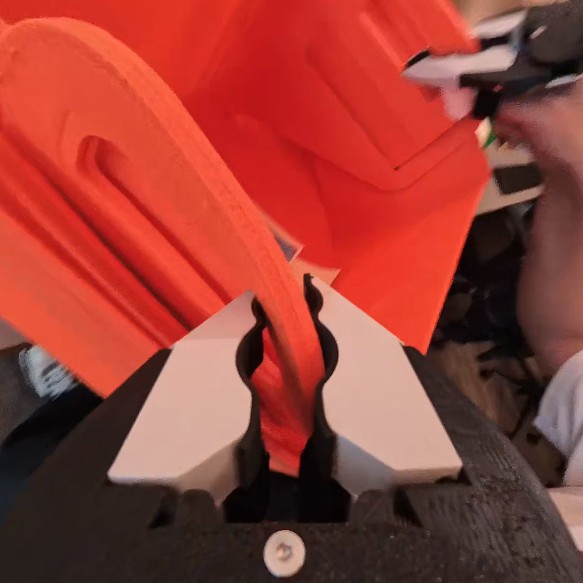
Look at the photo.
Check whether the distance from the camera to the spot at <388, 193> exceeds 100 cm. no
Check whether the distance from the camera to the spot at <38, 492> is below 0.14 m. yes
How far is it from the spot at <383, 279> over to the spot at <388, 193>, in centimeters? 13.4
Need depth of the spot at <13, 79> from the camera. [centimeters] 12.5
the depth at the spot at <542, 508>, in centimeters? 5.6
